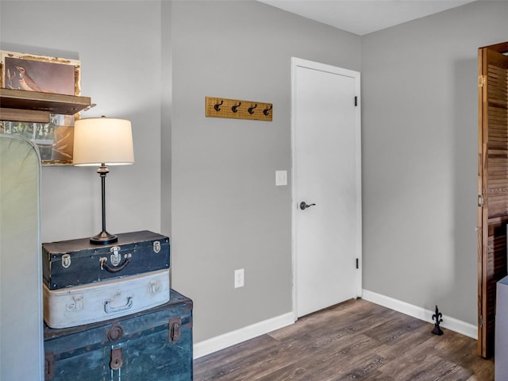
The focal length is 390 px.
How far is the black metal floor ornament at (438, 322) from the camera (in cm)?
287.1
